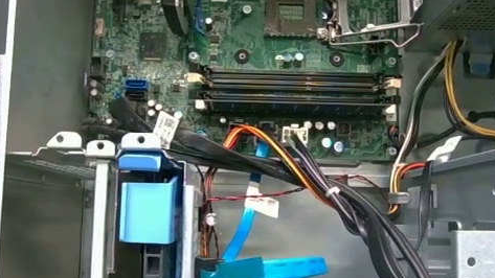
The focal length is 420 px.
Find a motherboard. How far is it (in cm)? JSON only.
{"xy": [216, 13], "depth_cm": 33.3}
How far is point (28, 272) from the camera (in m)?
0.242
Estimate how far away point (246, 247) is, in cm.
33.4
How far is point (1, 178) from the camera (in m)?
0.171
